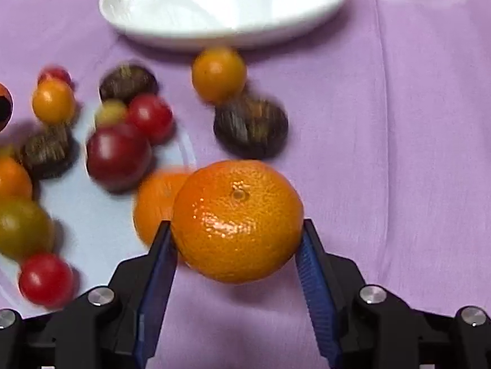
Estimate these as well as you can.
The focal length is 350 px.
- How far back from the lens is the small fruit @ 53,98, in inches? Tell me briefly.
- Depth: 8.9 in.
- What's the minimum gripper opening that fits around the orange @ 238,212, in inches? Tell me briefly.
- The orange @ 238,212: about 1.6 in.
